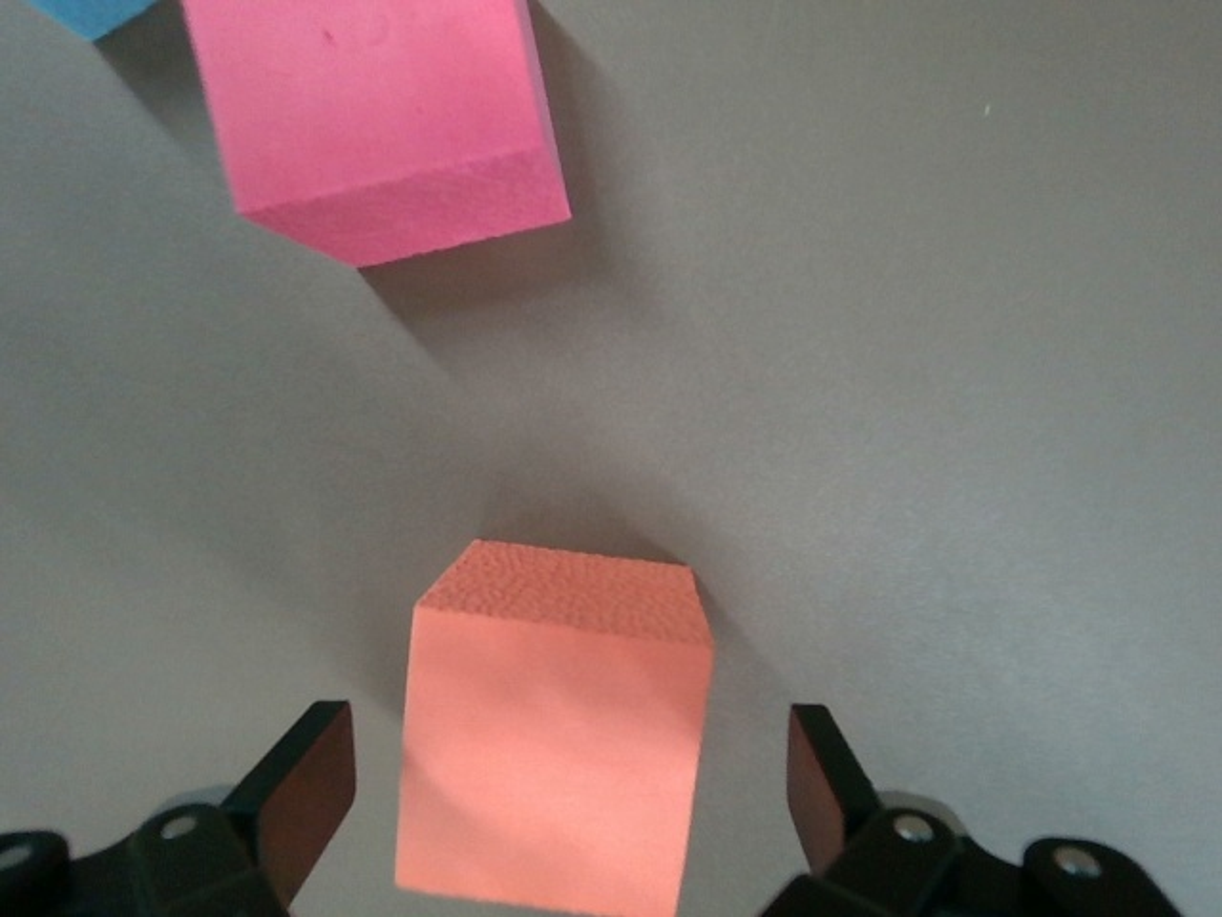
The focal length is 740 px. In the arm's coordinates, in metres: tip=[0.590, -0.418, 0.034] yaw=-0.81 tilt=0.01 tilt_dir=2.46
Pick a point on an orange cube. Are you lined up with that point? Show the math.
Orange cube: at (550, 746)
Going straight down, the gripper lands at: (570, 746)
Error right in the picture ≈ -0.002 m
Error up in the picture ≈ 0.010 m
Picture right, in the arm's axes = (cos(yaw), sin(yaw)) = (cos(-0.81), sin(-0.81)) = (0.689, -0.724)
Picture up, in the arm's axes = (-sin(yaw), cos(yaw)) = (0.724, 0.689)
Move = error right × picture right + error up × picture up = -0.002 × (0.689, -0.724) + 0.010 × (0.724, 0.689) = (0.006, 0.008) m
Goal = tip + move = (0.590, -0.418) + (0.006, 0.008) = (0.596, -0.410) m
Distance to move = √(0.006² + 0.008²) = 0.010 m
Lined up (within 0.02 m)? 0.010 < 0.02, so yes
